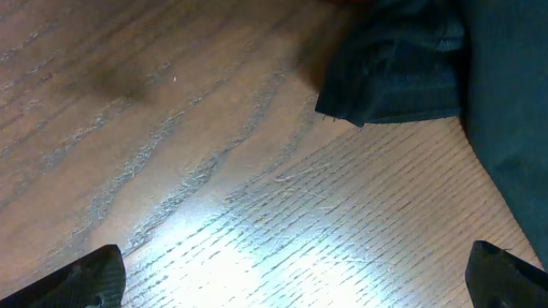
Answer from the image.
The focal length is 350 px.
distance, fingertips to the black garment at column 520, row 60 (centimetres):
13.6
